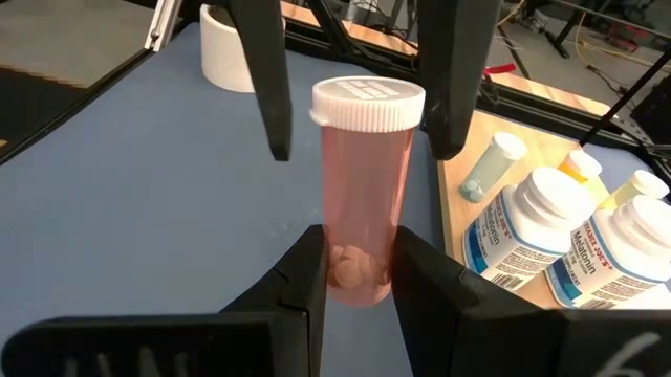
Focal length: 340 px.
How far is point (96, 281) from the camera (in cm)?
21.1
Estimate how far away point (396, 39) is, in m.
0.514
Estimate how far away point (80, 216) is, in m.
0.236
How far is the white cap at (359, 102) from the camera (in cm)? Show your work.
Real size ≈ 2.4 cm
Edge pixels: (312, 99), (423, 108)
Size in pixels = √((423 - 312)² + (108 - 99)²) = 111 px
Distance = focal length · real size / size in pixels = 340 · 2.4 / 111 = 7.4 cm
